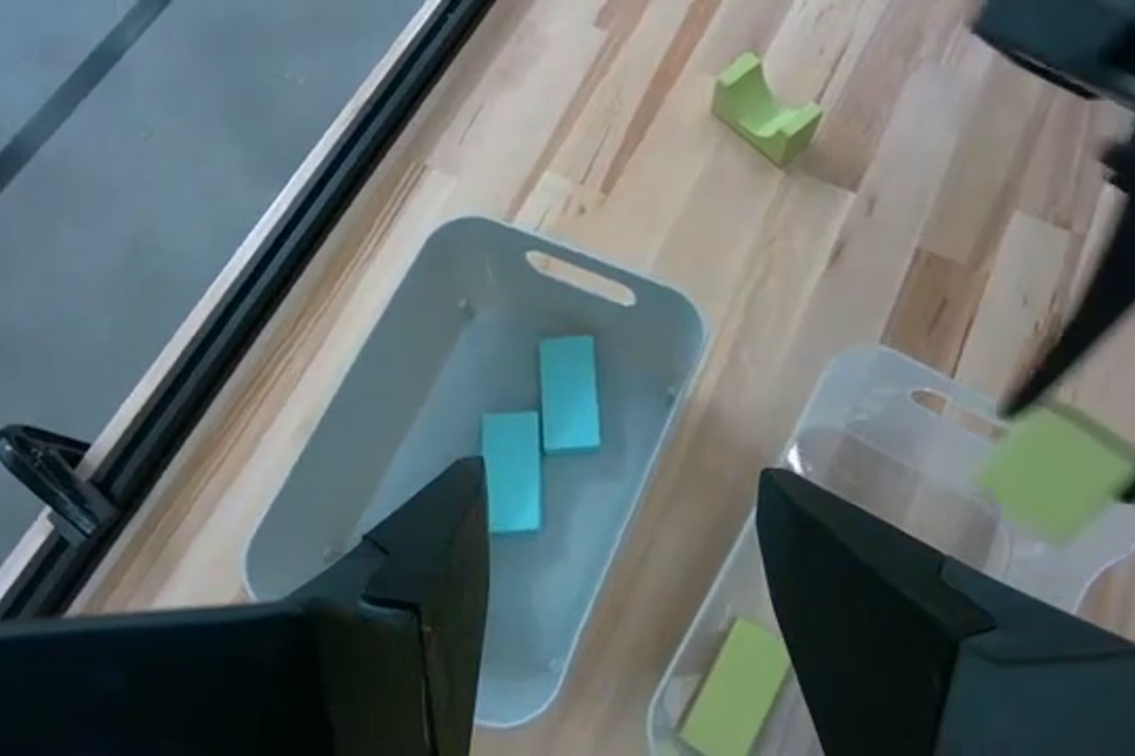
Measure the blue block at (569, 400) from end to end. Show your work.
Physical span ≈ 6.0 cm
Endpoints: (567, 339), (572, 450)
Apparent span = √((572 - 567)² + (450 - 339)²) = 111 px
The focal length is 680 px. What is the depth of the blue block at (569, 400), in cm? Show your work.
Depth = focal length · physical span / apparent span = 680 · 6.0 / 111 = 36.8 cm
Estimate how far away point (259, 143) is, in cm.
148.5
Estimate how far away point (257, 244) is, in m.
0.40
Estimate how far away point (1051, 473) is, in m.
0.18
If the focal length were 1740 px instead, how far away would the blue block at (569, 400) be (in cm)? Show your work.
Depth = focal length · physical span / apparent span = 1740 · 6.0 / 111 = 94.1 cm
